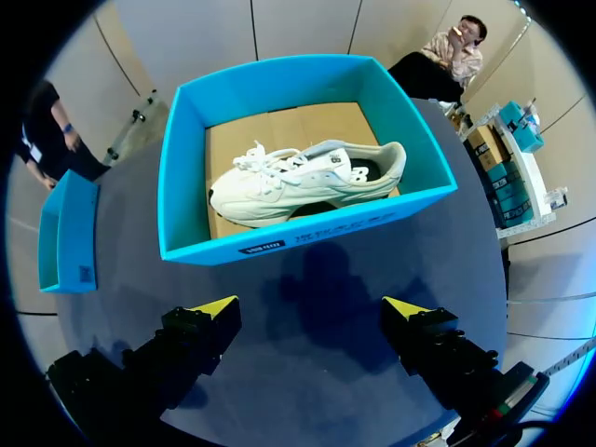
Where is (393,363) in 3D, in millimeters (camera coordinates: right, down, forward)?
(155, 254, 282)

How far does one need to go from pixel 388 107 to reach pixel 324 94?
5.73 inches

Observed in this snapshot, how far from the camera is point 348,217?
196 millimetres

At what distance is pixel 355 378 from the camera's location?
0.27 m

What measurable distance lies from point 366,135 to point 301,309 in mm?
360

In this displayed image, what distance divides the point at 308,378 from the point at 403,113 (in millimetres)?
479

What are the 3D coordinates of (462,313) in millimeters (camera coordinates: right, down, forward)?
(336, 187, 309)

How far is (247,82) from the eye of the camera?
0.879 ft

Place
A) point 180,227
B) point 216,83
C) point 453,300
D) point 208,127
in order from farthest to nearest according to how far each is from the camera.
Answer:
point 208,127
point 453,300
point 216,83
point 180,227

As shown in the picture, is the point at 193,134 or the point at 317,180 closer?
the point at 317,180

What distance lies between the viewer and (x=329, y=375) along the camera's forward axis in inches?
10.74

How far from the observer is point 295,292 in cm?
30.2

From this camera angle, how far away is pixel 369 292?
30.9 cm

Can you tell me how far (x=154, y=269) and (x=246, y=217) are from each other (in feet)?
0.77

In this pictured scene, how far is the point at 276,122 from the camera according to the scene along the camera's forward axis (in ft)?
1.18

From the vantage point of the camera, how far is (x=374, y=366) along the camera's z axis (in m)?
0.28

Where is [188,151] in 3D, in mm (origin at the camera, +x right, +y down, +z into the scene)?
(-201, -128, 258)

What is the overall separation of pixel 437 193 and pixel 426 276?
190 mm

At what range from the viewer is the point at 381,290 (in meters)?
0.31

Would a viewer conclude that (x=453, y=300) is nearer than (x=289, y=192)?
No

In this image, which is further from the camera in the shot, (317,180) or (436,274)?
(436,274)

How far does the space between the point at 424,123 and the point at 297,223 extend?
24.2 cm

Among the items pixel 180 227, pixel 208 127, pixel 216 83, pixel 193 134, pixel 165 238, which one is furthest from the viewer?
pixel 208 127
